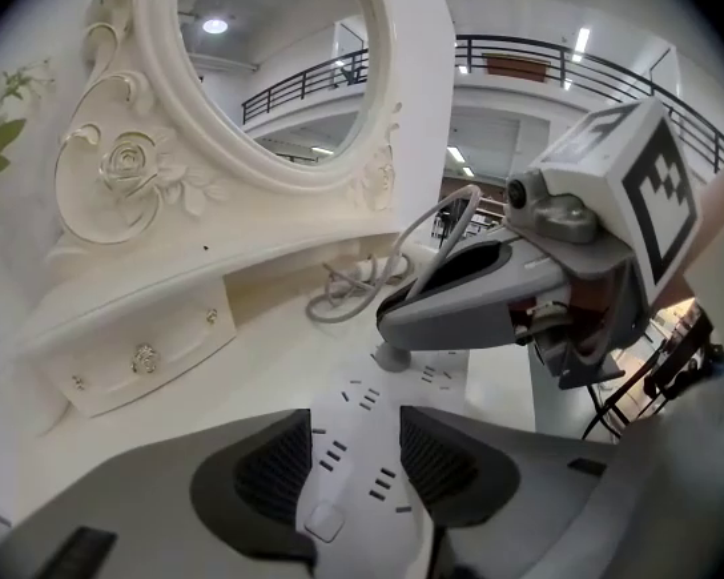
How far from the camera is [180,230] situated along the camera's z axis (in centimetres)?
18.9

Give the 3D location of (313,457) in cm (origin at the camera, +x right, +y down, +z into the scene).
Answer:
(-2.6, 9.0, 8.5)

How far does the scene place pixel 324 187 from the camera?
0.353 m

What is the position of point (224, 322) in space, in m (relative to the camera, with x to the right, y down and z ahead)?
(-0.135, 0.031, 0.171)

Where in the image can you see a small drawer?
(140, 358)

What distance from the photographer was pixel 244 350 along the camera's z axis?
0.570 ft

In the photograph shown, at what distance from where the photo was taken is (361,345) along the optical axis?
20.1cm

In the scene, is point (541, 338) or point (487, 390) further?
point (487, 390)

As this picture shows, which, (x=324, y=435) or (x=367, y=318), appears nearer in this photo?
(x=324, y=435)

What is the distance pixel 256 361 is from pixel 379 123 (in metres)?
0.553

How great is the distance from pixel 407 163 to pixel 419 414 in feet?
2.391

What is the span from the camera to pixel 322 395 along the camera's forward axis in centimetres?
13.8

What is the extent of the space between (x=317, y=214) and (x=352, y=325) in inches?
9.82

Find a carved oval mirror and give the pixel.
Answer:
[276,57]

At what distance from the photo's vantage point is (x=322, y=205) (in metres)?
0.382

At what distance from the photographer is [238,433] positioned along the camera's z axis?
0.057m

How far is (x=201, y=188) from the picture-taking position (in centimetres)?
19.7

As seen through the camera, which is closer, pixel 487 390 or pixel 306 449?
pixel 306 449

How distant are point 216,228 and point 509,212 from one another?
31.4cm
